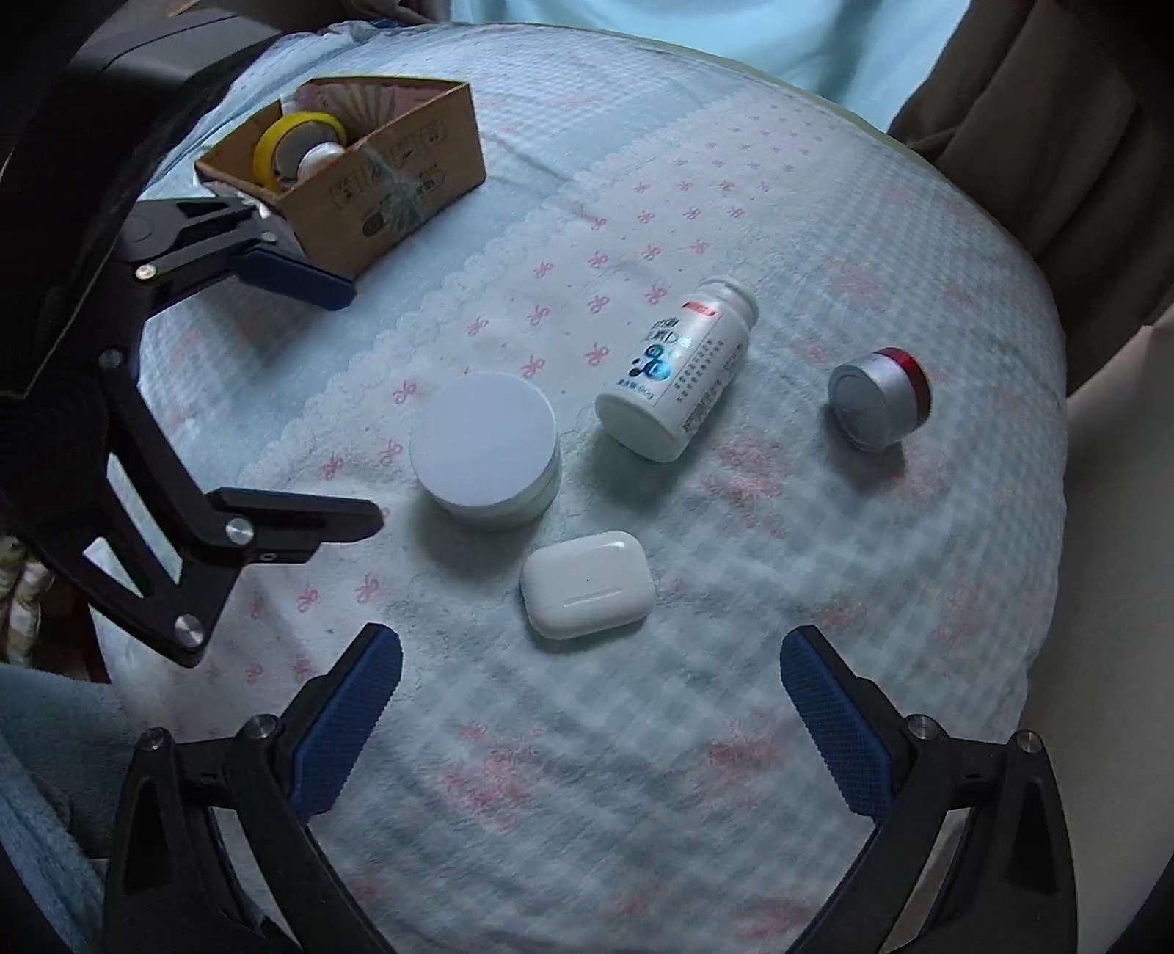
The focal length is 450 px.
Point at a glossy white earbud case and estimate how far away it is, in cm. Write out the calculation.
Position in the image: (588, 584)
Endpoints: (523, 601), (650, 570)
Apparent size = sqrt((650 - 523)**2 + (601 - 570)**2) = 131 px
Actual size ~ 5.7 cm
Depth = focal length * actual size / apparent size = 450 * 5.7 / 131 = 19.6 cm
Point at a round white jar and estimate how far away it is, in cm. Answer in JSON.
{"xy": [485, 450], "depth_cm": 18.6}
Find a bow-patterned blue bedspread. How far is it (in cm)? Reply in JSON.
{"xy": [808, 573], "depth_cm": 20.4}
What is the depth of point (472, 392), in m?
0.19
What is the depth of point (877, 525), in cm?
21.1
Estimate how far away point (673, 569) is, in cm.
20.7
